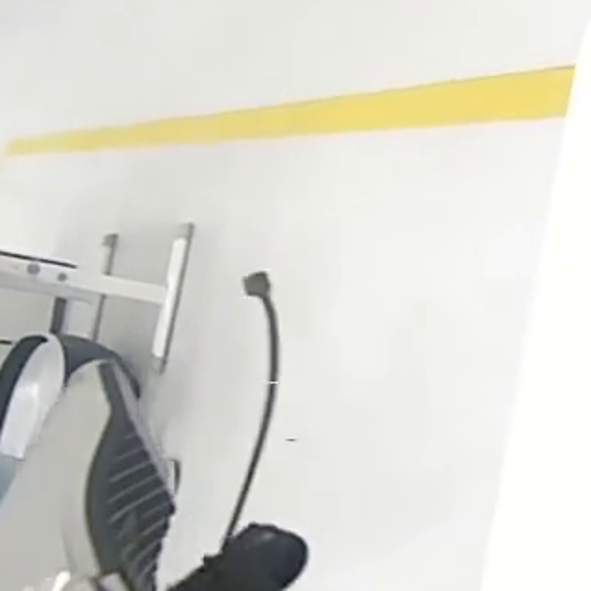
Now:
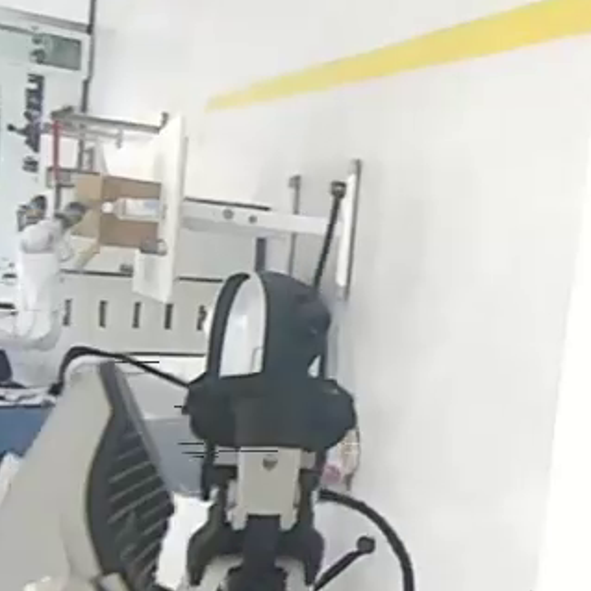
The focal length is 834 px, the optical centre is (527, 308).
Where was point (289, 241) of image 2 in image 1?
[97, 304]
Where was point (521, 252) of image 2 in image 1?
[368, 336]
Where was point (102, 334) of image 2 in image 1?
out of view
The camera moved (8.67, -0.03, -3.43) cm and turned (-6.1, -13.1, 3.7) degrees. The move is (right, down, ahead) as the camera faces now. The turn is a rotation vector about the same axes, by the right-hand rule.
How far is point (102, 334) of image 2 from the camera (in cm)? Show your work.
In image 1: out of view, so can't triangulate
Depth by eye ≈ 344.7 cm
